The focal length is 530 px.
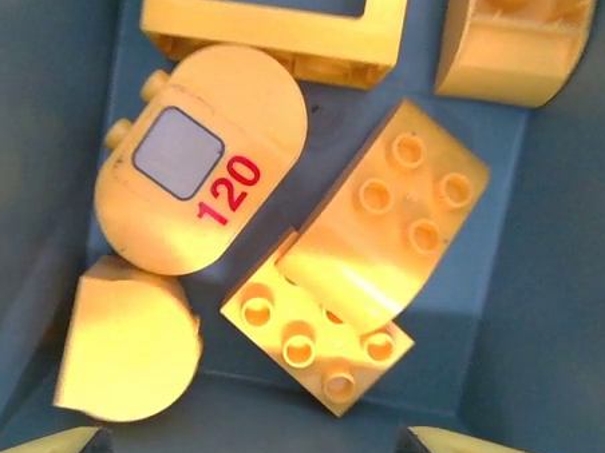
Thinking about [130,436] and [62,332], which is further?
[62,332]

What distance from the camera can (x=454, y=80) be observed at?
0.503 ft

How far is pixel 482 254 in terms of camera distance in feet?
0.57

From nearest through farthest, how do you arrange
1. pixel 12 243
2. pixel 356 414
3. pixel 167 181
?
pixel 12 243 → pixel 167 181 → pixel 356 414

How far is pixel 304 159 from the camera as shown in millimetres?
167

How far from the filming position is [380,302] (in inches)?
5.30

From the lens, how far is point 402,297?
13.4 centimetres

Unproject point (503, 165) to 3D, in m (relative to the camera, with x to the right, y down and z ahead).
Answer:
(0.062, -0.019, 0.172)

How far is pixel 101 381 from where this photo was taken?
0.12 metres

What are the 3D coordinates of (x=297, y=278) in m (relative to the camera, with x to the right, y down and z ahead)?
(-0.001, 0.014, 0.139)

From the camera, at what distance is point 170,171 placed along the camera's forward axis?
0.433ft

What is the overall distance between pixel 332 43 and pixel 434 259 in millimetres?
59

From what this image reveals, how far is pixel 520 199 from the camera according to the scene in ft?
0.54

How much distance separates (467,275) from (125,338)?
4.30 inches

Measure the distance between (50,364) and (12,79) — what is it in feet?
0.26

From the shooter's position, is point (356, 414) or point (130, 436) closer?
point (130, 436)

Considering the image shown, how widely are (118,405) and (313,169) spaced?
9.0 cm

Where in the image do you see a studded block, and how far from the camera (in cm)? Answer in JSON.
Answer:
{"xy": [364, 269], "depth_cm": 13.3}
